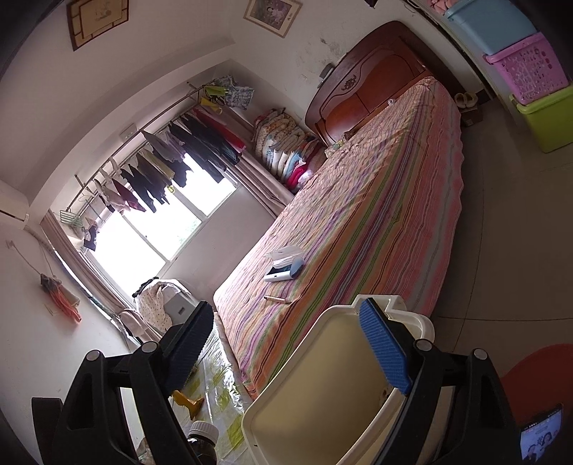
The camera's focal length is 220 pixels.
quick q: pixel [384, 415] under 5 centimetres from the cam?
No.
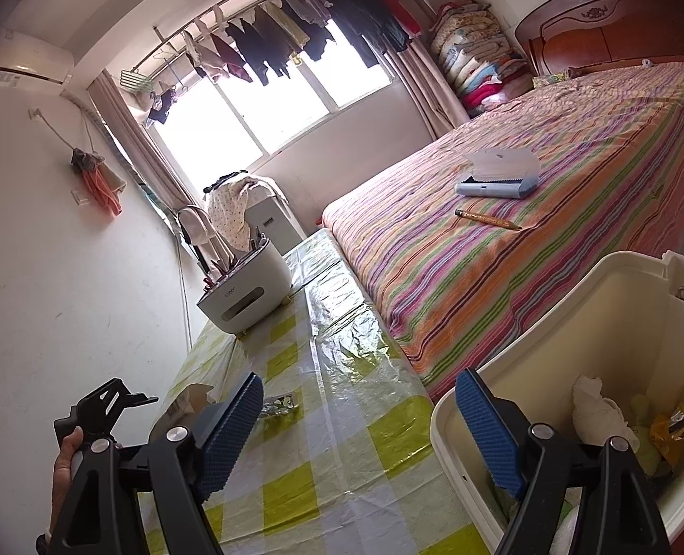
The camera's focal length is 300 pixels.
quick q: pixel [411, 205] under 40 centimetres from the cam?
No.
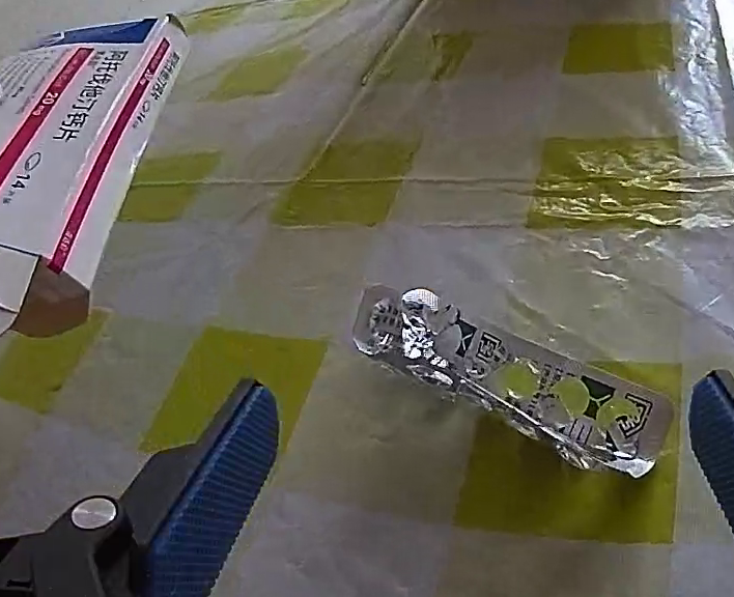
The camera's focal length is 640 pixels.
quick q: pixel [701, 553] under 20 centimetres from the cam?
Yes.
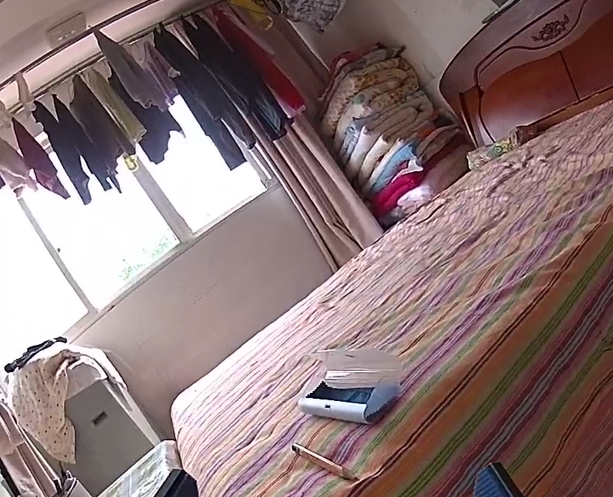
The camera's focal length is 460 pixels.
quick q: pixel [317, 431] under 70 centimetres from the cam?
Yes.
